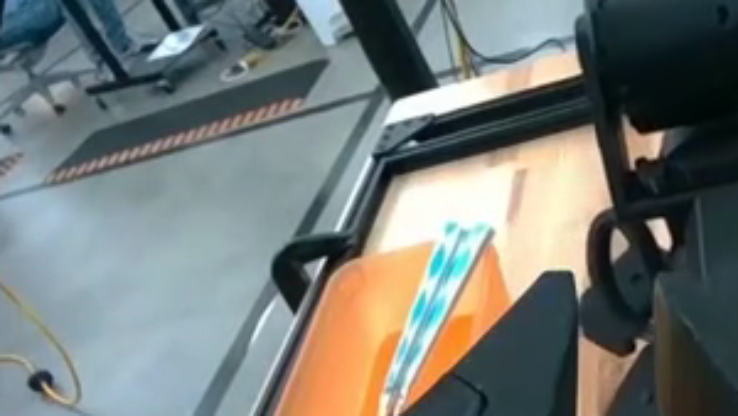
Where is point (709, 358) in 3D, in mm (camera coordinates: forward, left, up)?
(74, -33, -15)

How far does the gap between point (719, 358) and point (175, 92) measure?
4694 millimetres

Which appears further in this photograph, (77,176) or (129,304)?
(77,176)

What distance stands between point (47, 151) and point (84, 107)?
0.528m

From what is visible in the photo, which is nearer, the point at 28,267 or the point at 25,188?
the point at 28,267

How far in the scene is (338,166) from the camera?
303.0 centimetres

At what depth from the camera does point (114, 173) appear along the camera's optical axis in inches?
156.45

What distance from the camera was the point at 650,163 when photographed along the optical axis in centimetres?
25.6

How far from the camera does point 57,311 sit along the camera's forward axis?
10.145 feet

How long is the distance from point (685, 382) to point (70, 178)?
435.5 cm

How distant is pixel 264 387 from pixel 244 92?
363.8cm

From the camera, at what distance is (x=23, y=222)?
396.0 cm

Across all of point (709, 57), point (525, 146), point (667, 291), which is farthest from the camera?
point (525, 146)

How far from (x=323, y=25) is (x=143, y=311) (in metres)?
1.880

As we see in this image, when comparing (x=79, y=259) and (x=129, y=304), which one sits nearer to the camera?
(x=129, y=304)

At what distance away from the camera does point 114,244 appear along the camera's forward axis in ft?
10.940

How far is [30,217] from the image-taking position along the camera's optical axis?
397.6cm

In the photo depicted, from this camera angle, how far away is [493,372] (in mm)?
74

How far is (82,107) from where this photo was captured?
5140mm

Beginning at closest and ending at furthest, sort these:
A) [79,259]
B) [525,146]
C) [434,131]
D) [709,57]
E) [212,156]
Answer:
[709,57]
[525,146]
[434,131]
[79,259]
[212,156]

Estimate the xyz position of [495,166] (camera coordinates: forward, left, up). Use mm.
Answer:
(756, -122, 40)

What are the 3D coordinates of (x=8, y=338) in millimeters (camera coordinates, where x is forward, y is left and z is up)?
(3068, 1196, -438)

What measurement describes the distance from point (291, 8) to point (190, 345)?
2.701 meters
